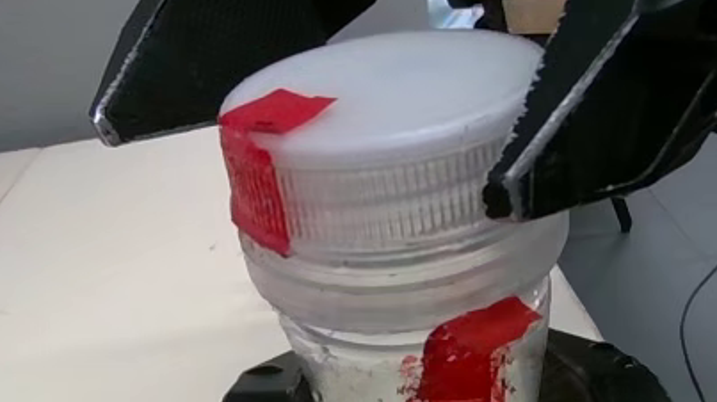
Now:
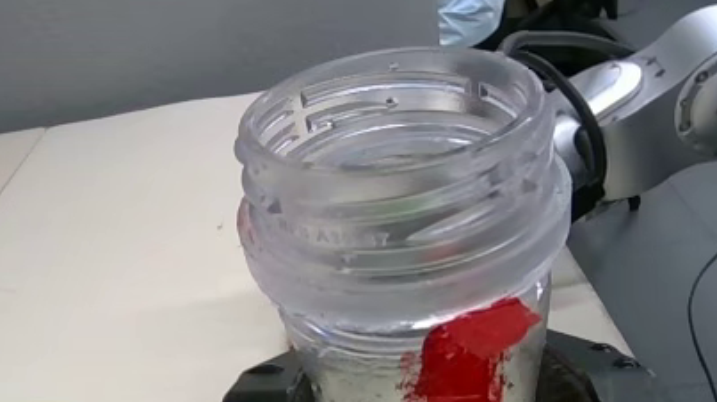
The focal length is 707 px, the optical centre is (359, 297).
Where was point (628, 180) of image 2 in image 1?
moved
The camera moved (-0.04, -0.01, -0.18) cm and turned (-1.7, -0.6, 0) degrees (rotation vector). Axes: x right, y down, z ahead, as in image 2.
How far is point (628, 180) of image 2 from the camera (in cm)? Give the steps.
In image 1: it moved, so can't triangulate
Depth ≈ 33.6 cm
